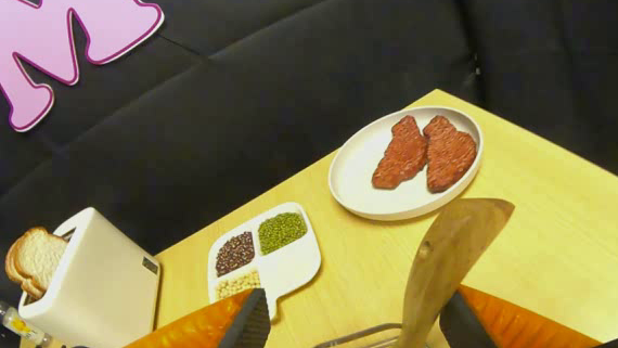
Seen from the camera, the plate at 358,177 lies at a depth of 47.1 cm.
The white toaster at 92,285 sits 35.9 cm from the camera.
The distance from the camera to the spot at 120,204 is 60.7 cm.
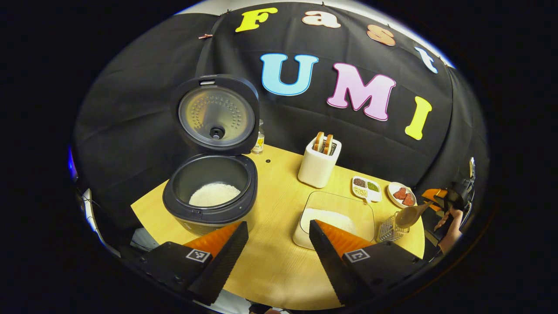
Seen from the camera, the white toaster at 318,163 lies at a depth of 47.7 cm.
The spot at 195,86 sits 20.6 cm from the camera.
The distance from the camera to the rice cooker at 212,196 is 35.8 cm.
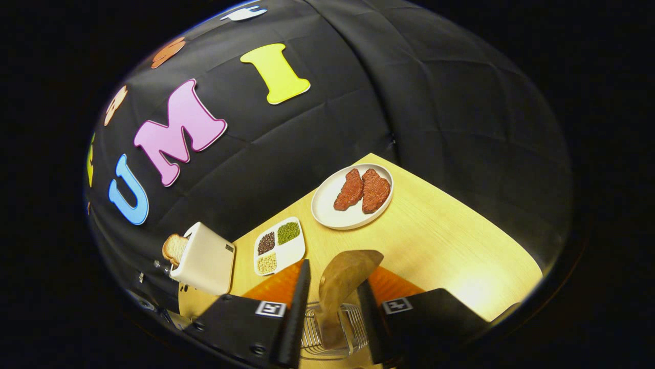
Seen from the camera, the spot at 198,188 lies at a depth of 46.4 cm.
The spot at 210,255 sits 33.4 cm from the camera.
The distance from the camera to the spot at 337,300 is 8.3 cm.
